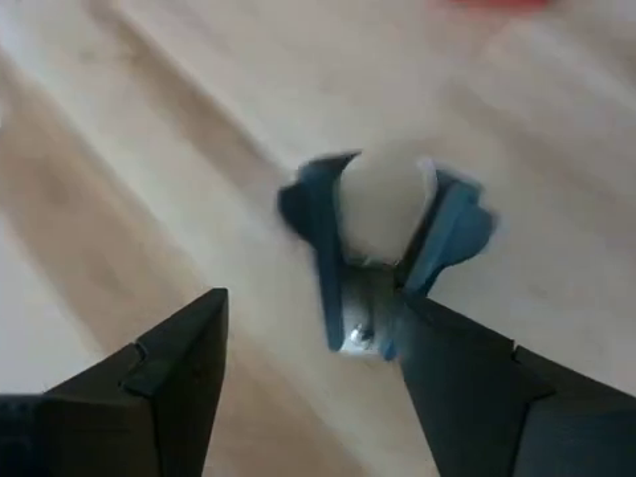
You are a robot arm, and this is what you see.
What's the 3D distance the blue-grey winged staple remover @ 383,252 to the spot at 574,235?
About 5.2 cm
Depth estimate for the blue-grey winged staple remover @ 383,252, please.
About 13.1 cm
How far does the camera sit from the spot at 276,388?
About 12.7 cm
